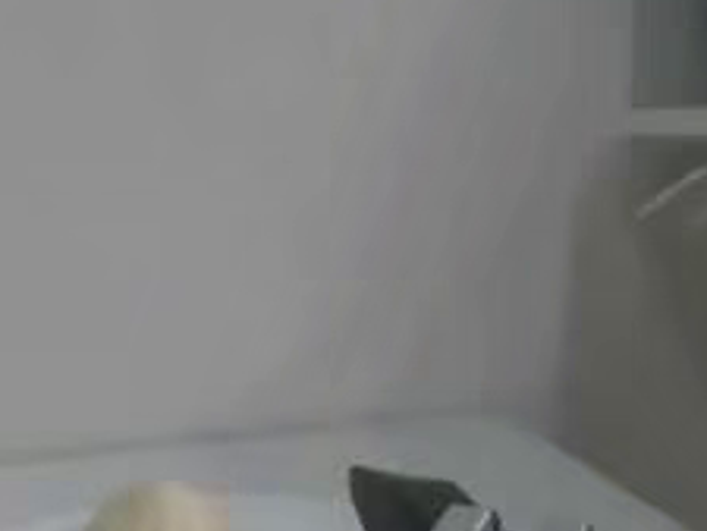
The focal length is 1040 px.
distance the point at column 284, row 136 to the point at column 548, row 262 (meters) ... 0.239
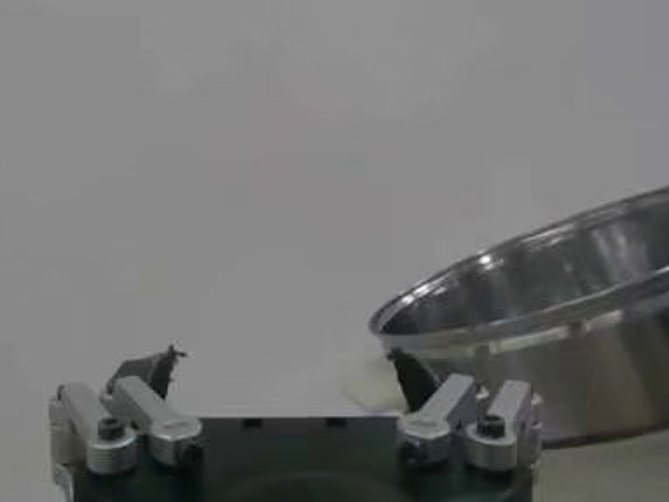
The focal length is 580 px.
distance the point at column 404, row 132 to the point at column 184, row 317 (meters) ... 0.359
